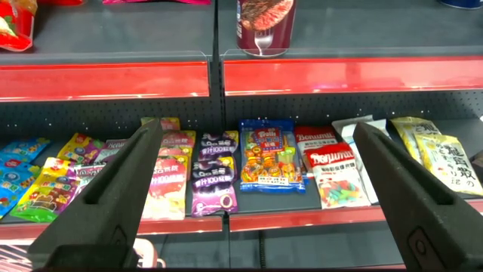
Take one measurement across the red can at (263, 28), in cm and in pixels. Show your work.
True span ≈ 6.0 cm
Opposite edges: (237, 28), (291, 28)
Apparent span = 291 - 237 = 54 px
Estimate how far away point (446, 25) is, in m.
0.333
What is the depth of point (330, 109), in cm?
75.7
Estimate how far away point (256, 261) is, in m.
0.879
